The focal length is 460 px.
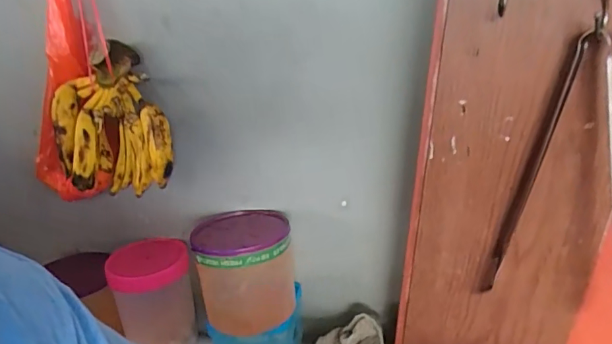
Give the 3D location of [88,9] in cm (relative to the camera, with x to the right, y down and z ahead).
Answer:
(-31.4, -23.5, 66.4)

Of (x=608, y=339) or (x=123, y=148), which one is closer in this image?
(x=608, y=339)

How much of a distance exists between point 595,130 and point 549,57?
3.68 inches

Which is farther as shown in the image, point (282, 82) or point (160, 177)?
point (282, 82)

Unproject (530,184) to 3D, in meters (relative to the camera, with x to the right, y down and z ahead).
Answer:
(0.242, 0.014, 0.495)

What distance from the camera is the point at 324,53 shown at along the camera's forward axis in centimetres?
64.5

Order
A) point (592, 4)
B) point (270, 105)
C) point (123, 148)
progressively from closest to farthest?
point (592, 4) < point (123, 148) < point (270, 105)

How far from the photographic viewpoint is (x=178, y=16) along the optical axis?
0.624 metres

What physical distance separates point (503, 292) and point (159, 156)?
0.483 meters

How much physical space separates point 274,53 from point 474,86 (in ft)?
0.950

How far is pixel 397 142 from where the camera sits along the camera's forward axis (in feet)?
2.993

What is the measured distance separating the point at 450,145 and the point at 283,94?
0.373 m

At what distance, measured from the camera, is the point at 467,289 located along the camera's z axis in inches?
22.58

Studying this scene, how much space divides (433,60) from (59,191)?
628mm

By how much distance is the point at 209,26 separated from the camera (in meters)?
0.579

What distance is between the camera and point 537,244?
20.78 inches

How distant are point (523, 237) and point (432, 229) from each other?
3.95 inches

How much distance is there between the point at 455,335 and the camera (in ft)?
1.996

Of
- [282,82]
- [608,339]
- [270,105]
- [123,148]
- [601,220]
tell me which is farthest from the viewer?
[270,105]

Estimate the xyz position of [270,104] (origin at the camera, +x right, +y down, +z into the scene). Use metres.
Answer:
(-0.067, -0.126, 0.854)

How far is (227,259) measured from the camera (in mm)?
606

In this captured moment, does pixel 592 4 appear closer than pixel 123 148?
Yes

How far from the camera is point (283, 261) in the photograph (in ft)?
2.113
